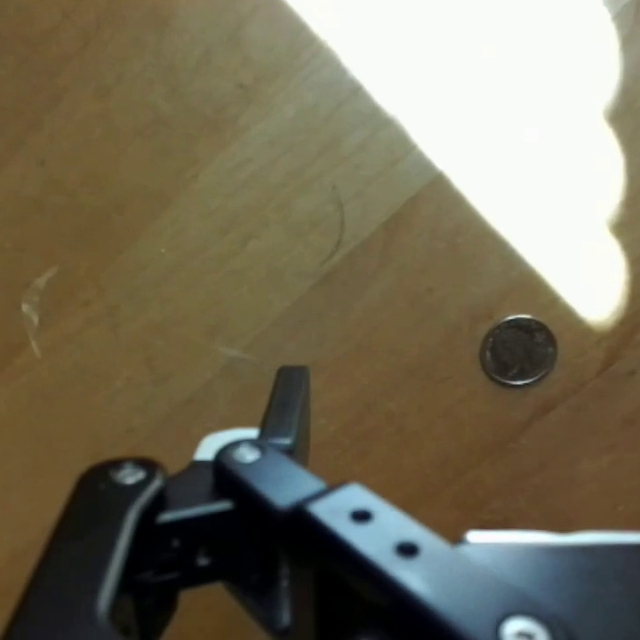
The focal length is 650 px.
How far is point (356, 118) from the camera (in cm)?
18.8
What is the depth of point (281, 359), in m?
0.21
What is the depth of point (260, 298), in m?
0.21
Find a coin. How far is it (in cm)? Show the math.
Location: (517, 350)
Endpoints: (480, 351), (557, 351)
Size in the image = 557 − 480 = 77 px
Physical size ≈ 2.5 cm
Depth = focal length × physical size / size in the image = 650 × 2.5 / 77 = 21.1 cm
